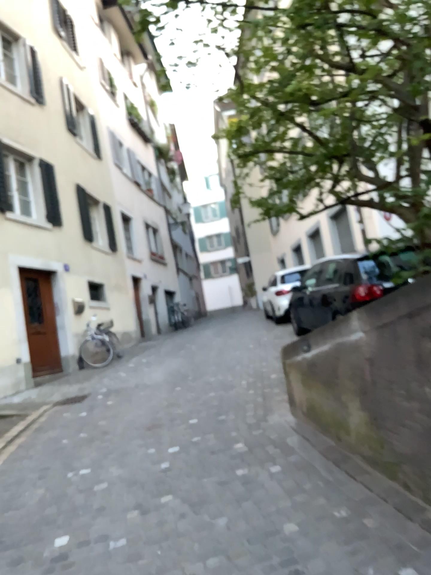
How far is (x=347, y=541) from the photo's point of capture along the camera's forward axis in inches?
95.9

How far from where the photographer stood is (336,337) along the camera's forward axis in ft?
11.4

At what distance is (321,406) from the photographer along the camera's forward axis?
3.81 metres

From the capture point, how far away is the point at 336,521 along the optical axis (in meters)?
2.63

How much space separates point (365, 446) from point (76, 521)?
197cm

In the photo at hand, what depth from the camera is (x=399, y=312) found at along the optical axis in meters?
2.81

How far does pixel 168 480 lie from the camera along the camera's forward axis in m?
3.54

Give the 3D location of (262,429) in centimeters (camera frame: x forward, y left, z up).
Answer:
(420, -42, -128)

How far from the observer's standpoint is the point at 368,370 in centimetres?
310

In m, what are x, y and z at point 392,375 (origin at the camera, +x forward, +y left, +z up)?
(2.83, -1.04, -0.55)

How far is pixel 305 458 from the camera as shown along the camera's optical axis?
3.50 m

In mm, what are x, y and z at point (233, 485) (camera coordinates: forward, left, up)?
(3279, -128, -1374)

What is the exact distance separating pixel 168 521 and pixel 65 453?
6.55 ft

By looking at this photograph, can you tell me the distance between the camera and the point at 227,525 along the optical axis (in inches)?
110
